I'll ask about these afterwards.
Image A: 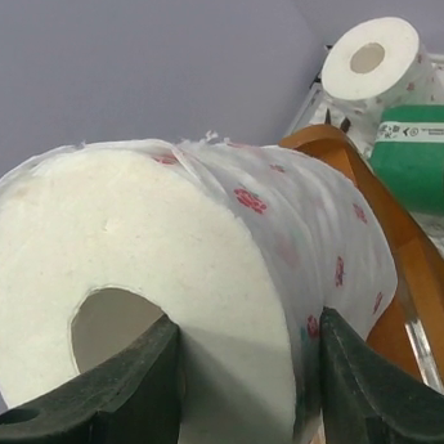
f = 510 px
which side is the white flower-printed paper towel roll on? right
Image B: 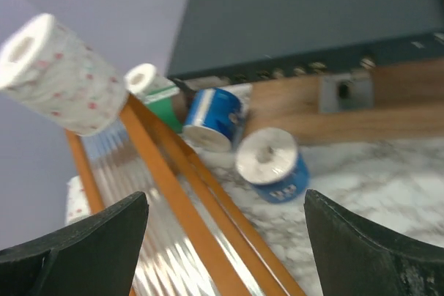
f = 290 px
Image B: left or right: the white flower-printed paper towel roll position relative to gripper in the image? left
